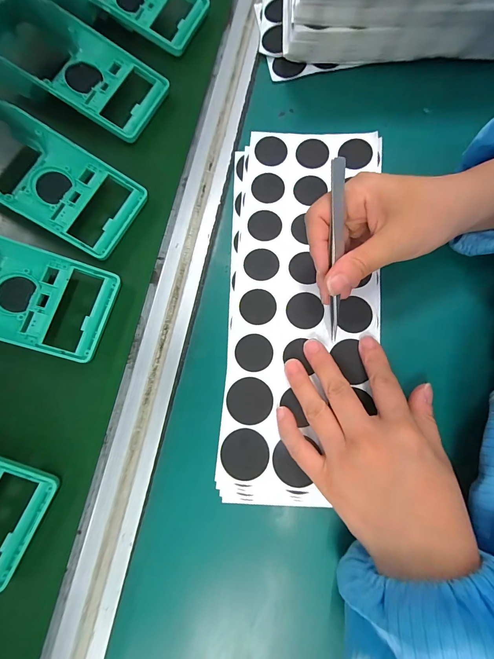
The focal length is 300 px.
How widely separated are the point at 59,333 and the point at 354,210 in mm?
259

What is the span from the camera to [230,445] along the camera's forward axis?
222 millimetres

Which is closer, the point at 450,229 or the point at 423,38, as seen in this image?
the point at 450,229

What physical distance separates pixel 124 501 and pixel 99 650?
91 millimetres

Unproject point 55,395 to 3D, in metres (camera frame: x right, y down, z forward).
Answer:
(-0.163, 0.056, 0.260)

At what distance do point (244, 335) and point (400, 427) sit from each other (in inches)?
4.88

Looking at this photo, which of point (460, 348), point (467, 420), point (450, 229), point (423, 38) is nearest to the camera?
point (450, 229)

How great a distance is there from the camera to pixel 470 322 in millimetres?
243

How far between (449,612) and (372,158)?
0.309 metres

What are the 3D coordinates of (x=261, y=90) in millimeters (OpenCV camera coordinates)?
(14, -241, 308)

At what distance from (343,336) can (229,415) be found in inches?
4.24

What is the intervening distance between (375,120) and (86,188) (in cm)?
27.6

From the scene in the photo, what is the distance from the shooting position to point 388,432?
17.8 centimetres

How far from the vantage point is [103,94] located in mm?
304

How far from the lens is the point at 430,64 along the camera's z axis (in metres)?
0.302

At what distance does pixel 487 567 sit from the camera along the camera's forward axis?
150 mm

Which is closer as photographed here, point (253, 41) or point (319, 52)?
point (319, 52)

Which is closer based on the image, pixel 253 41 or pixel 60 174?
pixel 60 174

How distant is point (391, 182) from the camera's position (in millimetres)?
193

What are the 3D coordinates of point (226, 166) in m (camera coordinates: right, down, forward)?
(-0.020, -0.155, 0.290)

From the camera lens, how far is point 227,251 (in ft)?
0.875

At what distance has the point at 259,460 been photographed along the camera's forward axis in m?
0.218

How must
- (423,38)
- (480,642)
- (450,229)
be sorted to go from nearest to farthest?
(480,642) → (450,229) → (423,38)
